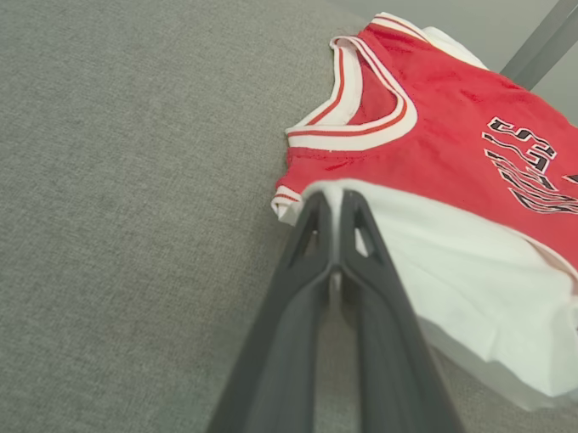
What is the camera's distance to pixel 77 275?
0.611 ft

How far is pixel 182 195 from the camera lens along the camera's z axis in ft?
0.717

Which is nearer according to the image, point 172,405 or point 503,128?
point 172,405

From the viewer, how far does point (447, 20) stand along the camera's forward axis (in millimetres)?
663

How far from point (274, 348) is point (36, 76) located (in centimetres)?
24.0

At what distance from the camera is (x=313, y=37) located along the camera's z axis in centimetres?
34.8

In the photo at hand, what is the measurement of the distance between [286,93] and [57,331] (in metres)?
0.195

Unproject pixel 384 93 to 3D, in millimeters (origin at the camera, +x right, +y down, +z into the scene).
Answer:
(74, -96, 312)

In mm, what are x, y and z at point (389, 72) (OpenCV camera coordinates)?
(86, -123, 341)

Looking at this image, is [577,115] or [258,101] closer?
[258,101]

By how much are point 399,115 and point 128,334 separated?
0.728 feet

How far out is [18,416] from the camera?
0.161 m

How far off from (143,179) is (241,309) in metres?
0.083

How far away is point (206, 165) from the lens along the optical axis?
9.16 inches

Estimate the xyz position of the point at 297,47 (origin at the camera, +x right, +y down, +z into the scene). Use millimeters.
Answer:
(7, -138, 327)

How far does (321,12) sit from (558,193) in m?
0.269

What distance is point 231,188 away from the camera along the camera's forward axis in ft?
0.753

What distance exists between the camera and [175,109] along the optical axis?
0.248m

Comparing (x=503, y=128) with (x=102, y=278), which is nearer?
(x=102, y=278)

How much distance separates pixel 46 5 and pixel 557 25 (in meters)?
0.726

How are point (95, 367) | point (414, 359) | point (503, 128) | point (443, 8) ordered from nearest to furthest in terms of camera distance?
point (414, 359) → point (95, 367) → point (503, 128) → point (443, 8)

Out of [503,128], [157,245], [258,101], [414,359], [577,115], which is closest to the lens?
[414,359]

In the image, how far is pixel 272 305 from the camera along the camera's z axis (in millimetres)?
73
